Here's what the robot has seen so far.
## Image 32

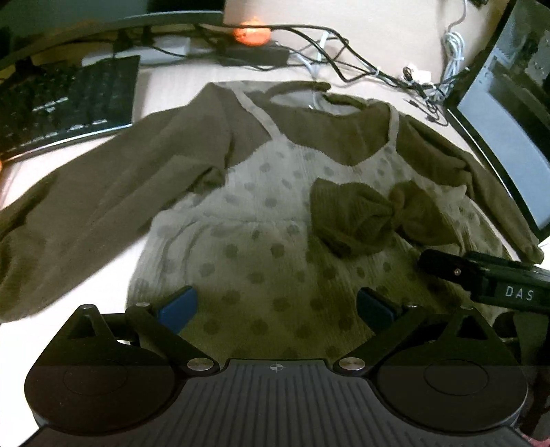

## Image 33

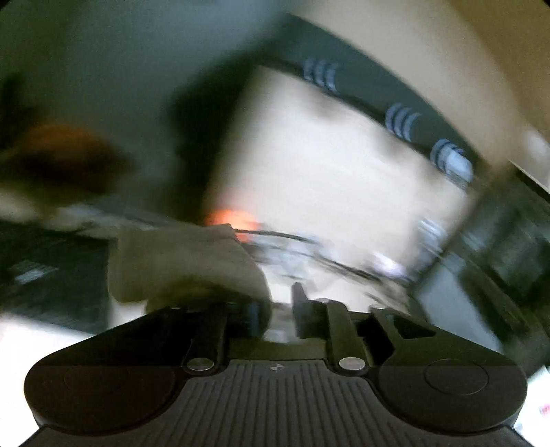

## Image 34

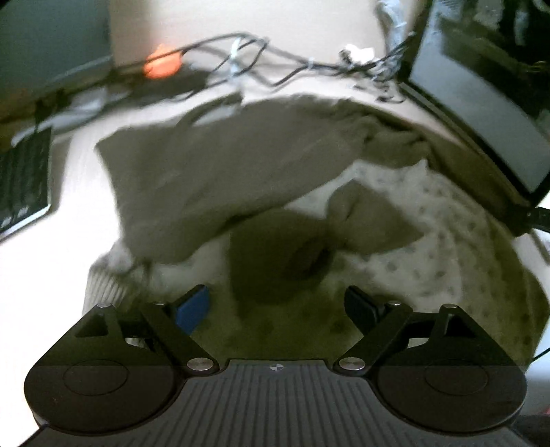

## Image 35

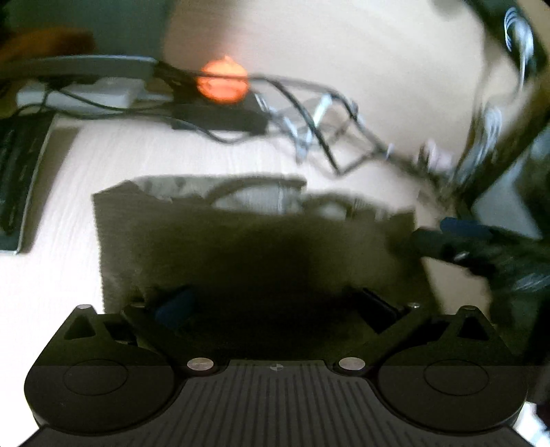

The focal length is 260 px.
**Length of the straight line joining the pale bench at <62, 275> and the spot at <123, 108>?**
around 19.1 centimetres

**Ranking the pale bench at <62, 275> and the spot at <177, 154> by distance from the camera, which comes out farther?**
the spot at <177, 154>

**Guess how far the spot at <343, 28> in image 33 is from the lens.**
around 26.6 centimetres

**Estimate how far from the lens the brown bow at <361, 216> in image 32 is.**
around 19.3 centimetres

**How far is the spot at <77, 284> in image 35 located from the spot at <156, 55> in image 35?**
around 16.7 centimetres

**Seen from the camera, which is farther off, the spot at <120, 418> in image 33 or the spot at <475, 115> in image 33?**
the spot at <475, 115> in image 33

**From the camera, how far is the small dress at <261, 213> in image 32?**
around 18.5 centimetres

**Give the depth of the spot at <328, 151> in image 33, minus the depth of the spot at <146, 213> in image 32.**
22.2 centimetres

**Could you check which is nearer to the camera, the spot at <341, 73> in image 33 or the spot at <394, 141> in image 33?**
the spot at <341, 73> in image 33

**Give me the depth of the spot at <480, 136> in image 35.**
around 31.5 centimetres

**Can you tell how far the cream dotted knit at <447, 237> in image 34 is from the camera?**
around 19.0 centimetres

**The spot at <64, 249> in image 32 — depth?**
around 13.9 centimetres

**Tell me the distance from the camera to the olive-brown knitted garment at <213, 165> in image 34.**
around 20.0 centimetres

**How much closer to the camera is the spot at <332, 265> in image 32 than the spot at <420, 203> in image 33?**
29.7 centimetres

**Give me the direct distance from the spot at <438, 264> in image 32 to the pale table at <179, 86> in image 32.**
around 34.4 centimetres

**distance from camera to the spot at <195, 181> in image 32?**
around 18.4 centimetres

